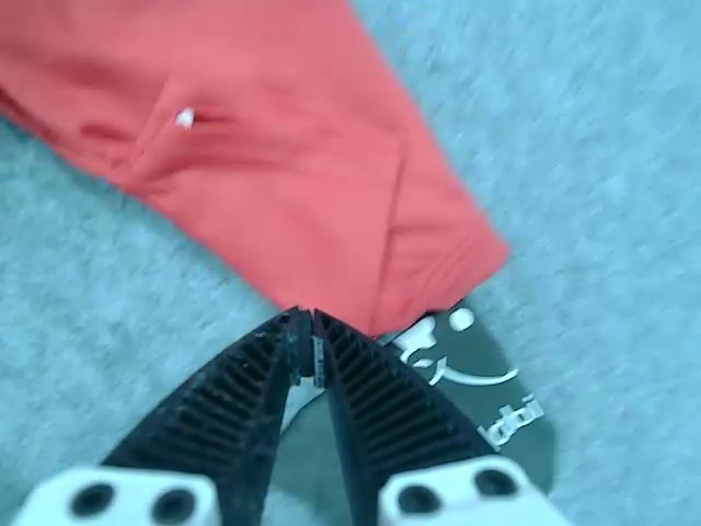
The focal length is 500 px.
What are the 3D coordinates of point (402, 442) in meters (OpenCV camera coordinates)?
(0.010, 0.033, 0.089)

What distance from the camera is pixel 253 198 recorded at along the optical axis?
0.24 meters

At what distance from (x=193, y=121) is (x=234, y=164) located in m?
0.03

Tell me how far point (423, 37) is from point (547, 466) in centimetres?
26.9

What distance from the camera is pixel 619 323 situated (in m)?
0.33

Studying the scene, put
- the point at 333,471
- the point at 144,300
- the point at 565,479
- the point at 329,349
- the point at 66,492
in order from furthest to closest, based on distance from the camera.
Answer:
the point at 565,479, the point at 333,471, the point at 144,300, the point at 329,349, the point at 66,492

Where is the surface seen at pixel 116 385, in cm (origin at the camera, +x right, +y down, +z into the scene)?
(-11.4, 6.5, 25.1)

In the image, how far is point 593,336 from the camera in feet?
1.08

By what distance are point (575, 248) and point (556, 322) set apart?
0.05 metres

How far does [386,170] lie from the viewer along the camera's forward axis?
0.847 feet

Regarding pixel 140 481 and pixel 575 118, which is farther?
pixel 575 118

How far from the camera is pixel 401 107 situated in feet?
0.83

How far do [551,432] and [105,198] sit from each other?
0.942ft

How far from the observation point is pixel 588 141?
0.944 feet

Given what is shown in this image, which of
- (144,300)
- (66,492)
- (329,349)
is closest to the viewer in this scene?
(66,492)

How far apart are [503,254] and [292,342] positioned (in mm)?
202

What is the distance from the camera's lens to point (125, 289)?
0.24 meters

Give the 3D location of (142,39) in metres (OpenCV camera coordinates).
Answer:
(-0.086, -0.092, 0.213)

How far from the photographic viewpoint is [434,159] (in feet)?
0.86

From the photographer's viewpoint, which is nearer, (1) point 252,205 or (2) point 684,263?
(1) point 252,205

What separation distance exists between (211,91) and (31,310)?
131 millimetres

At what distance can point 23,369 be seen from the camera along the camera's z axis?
0.24 meters

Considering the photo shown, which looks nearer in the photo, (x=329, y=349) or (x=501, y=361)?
(x=329, y=349)
